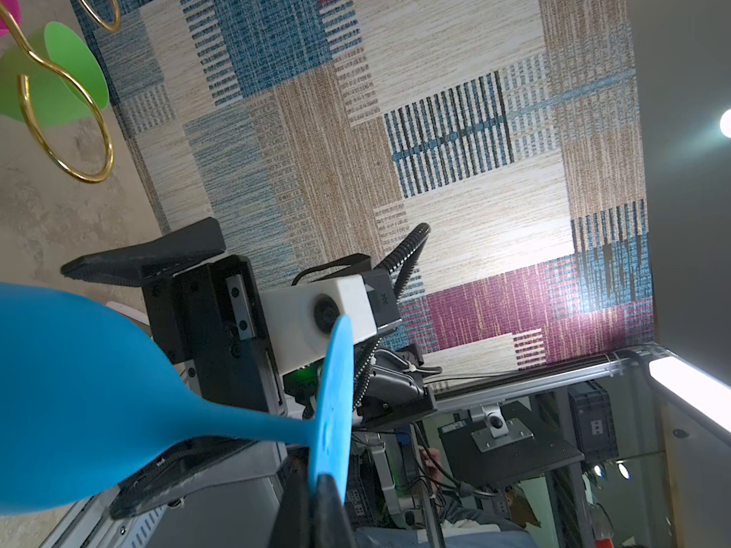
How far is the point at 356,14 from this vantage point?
0.70m

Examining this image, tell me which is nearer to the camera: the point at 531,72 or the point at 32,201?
the point at 32,201

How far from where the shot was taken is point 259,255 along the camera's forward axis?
811 mm

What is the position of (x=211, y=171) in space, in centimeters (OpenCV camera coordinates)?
(-33.5, -20.8, 76.5)

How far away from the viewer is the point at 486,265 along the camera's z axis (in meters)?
0.82

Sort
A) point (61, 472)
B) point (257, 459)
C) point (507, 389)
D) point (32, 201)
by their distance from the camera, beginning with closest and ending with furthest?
point (61, 472)
point (257, 459)
point (32, 201)
point (507, 389)

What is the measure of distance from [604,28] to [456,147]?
29.1 centimetres

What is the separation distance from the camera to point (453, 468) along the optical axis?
2.732ft

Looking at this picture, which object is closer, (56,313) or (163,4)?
(56,313)

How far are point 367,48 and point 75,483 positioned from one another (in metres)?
0.77

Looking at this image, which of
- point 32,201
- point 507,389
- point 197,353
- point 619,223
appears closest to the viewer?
point 197,353

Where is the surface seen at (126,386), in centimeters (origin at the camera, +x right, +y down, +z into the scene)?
(-8.3, 3.6, 11.7)

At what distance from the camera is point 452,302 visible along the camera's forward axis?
0.85 metres

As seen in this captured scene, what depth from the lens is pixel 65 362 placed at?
0.359 ft

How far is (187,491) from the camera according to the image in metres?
0.16

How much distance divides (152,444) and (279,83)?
742 millimetres

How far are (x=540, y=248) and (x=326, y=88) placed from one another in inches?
20.80

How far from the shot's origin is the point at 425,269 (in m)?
0.82

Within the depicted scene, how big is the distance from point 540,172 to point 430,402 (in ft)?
1.59

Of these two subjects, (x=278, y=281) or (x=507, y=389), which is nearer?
(x=278, y=281)

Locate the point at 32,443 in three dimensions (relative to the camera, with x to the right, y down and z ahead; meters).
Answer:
(-0.102, 0.049, 0.099)

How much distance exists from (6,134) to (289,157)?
457 millimetres

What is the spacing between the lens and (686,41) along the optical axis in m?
1.89
